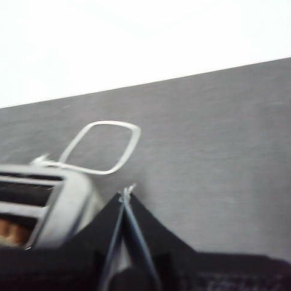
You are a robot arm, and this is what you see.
Prompt: How much farther forward along the gripper's axis is the toaster seen at [67, 207] than the fingertips?
Response: 206 mm

Prompt: How far do the fingertips need to slide left or right to match up with the toaster seen at [67, 207]?
Response: 85 mm left

Prompt: you need to point at the toaster seen at [67, 207] - up or down in your camera picture?
Response: Down

